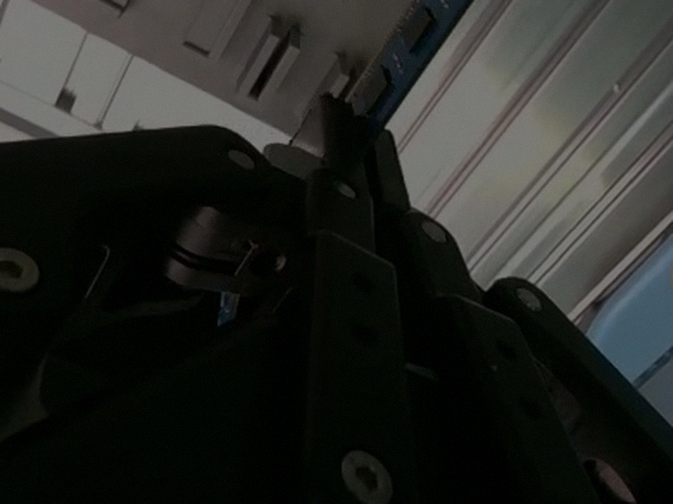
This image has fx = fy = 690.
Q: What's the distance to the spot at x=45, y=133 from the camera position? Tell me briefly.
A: I'd estimate 0.343m.
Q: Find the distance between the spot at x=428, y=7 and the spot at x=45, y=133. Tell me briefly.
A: Approximately 0.252m.
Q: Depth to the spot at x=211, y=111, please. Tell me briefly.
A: 0.339m.
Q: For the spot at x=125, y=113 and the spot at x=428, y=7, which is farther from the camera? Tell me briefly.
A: I think the spot at x=125, y=113.
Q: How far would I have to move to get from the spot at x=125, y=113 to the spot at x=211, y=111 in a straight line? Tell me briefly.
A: Close to 0.044m.
